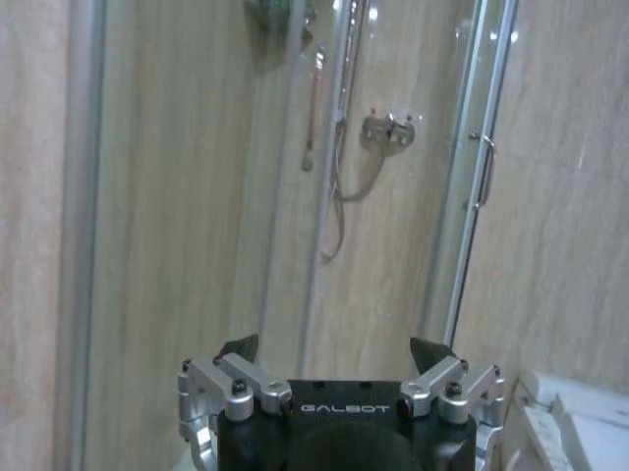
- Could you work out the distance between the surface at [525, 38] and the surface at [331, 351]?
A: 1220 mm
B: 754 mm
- A
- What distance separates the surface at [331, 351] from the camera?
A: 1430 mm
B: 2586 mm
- A
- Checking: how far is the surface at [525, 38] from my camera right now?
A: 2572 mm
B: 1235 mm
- B
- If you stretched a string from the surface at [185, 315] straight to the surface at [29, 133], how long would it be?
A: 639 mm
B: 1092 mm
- A
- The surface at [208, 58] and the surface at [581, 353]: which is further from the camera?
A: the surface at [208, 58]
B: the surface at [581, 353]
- B
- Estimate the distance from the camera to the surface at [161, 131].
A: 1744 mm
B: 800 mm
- B
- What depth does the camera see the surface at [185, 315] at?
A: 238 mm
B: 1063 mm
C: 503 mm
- B
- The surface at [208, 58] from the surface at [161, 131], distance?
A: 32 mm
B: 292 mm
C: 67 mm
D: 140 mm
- B
